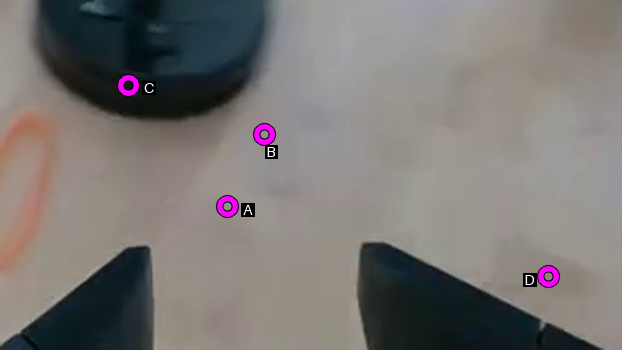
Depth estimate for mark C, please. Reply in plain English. From the lens, mark C is about 30.6 centimeters away.
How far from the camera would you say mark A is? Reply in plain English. From the look of it, mark A is 30.7 centimeters from the camera.
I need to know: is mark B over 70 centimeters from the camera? No
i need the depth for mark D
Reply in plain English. The distance from the camera to mark D is 33.6 centimeters.
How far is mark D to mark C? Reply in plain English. From mark D to mark C it is 21.6 centimeters.
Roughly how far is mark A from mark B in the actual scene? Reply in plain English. The Euclidean distance from mark A to mark B measures 4.7 centimeters.
